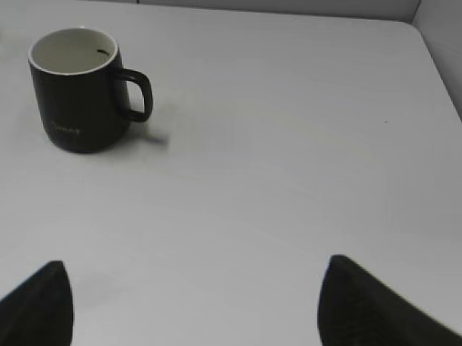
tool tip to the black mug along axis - 29.5 cm
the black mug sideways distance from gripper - 9.6 cm left
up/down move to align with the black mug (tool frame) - 1.4 cm up
